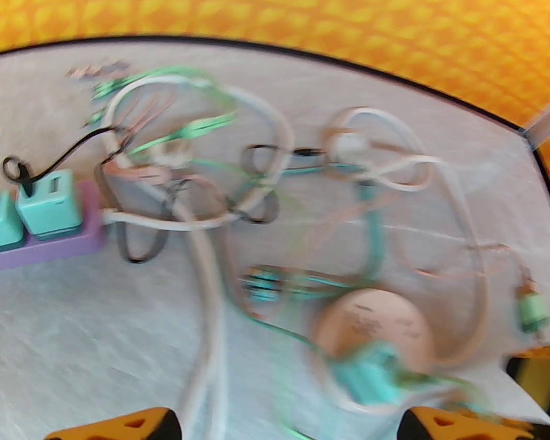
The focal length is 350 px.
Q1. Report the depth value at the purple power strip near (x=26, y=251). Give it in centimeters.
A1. The z-distance from the camera to the purple power strip near (x=26, y=251) is 20.8 cm.

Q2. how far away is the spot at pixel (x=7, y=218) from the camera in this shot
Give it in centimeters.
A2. The estimated depth of the spot at pixel (x=7, y=218) from the camera is 16.9 cm.

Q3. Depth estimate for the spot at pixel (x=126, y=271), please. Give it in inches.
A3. Measured from the camera, the spot at pixel (x=126, y=271) is 9.9 in away.

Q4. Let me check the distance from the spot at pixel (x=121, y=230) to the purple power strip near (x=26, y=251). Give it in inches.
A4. In the real scene, the spot at pixel (x=121, y=230) and the purple power strip near (x=26, y=251) are separated by 3.3 in, point to point.

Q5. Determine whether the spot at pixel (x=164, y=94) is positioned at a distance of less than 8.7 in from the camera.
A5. no

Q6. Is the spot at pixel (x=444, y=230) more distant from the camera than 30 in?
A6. no

